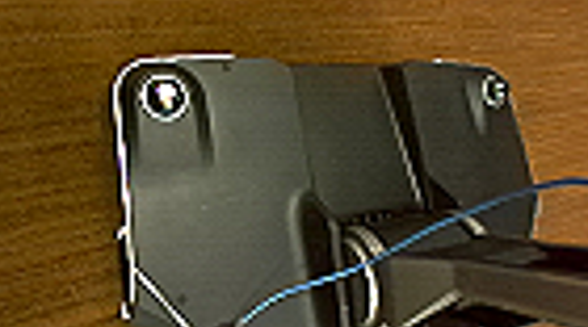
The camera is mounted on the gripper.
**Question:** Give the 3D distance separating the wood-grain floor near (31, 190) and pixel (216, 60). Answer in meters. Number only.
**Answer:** 0.379

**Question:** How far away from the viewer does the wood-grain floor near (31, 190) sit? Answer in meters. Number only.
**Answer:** 0.603

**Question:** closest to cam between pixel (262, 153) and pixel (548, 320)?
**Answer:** pixel (548, 320)

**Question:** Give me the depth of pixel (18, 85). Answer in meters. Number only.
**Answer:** 0.627

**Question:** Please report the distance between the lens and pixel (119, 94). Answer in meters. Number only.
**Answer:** 0.434

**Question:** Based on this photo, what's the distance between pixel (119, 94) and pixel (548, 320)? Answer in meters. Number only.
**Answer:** 0.453

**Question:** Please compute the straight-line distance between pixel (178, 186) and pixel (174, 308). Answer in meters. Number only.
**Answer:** 0.133

